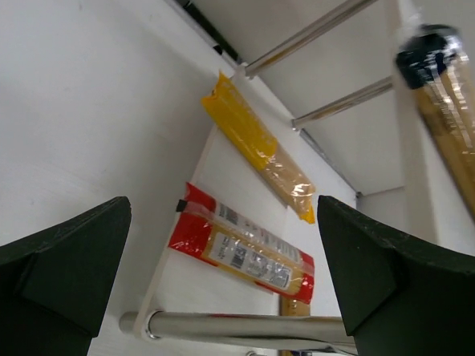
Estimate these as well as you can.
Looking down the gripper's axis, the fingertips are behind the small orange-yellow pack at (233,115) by 12 inches.
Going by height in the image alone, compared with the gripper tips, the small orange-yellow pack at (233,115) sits higher.
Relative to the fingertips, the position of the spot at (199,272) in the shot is lower.
